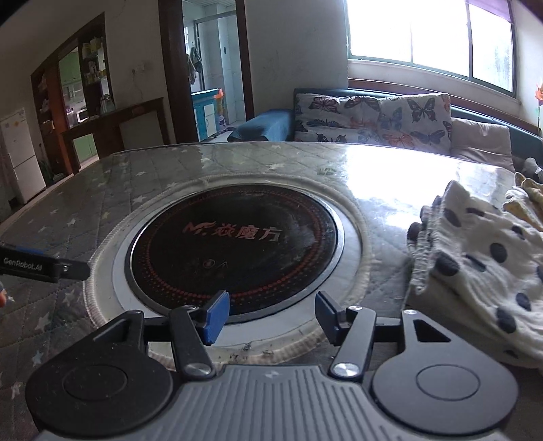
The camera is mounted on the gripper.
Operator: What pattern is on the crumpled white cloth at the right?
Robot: Dark polka dots
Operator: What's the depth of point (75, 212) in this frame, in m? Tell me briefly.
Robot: Somewhere near 0.34m.
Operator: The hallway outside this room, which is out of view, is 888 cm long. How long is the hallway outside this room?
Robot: 888 cm
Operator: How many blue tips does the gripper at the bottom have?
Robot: The gripper has two blue tips.
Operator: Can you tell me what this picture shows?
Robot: A black gripper reaches over a dark table with a round black panel in it, with a crumpled cloth to the right and a sofa by a window behind.
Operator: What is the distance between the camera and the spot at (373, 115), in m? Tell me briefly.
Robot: Somewhere near 1.45m.
